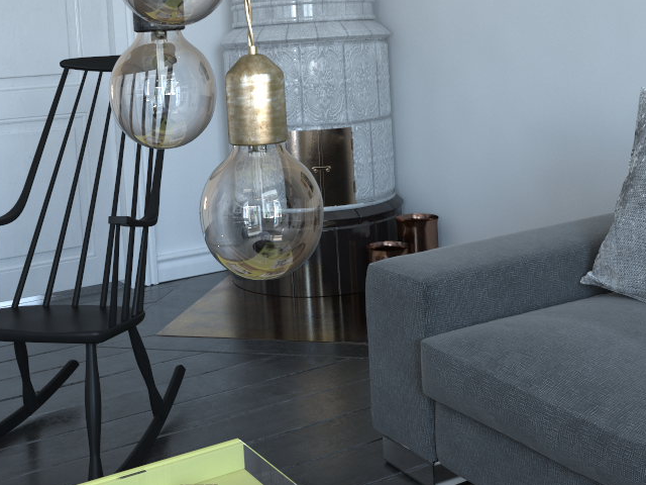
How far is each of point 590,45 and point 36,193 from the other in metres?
2.24

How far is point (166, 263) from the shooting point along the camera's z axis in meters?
3.95

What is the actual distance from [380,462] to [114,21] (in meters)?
2.23

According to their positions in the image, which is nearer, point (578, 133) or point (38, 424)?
point (38, 424)

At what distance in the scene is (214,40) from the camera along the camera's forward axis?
3911 millimetres

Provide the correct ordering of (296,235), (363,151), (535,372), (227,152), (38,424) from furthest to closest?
(227,152) > (363,151) > (38,424) > (535,372) > (296,235)

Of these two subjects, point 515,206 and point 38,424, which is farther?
point 515,206

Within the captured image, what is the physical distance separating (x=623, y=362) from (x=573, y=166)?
4.72ft

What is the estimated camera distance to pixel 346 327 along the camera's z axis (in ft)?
10.6

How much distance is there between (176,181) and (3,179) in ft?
2.45

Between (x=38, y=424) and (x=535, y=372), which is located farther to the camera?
(x=38, y=424)

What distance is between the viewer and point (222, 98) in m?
3.98

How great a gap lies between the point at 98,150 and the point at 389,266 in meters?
2.06

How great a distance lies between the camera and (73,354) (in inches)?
121

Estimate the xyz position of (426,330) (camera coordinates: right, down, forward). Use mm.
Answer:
(220, 185, 1989)

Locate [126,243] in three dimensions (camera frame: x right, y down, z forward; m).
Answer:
(-0.85, 0.00, 3.86)

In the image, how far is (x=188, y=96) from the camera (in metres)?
0.57

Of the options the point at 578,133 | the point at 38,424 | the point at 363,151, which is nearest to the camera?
the point at 38,424

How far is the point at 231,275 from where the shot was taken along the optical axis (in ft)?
13.1

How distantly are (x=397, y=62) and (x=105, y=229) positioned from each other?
4.77 feet

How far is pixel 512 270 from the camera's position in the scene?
2.09 meters

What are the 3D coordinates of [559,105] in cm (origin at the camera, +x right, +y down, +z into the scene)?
(81, -47, 307)

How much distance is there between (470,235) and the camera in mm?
3583
